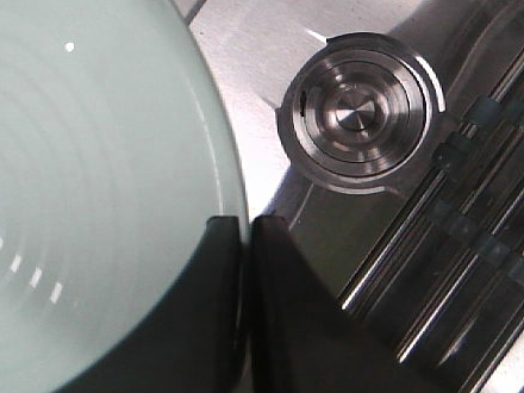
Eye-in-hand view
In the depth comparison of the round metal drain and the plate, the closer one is the plate.
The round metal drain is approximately 4.7in in width.
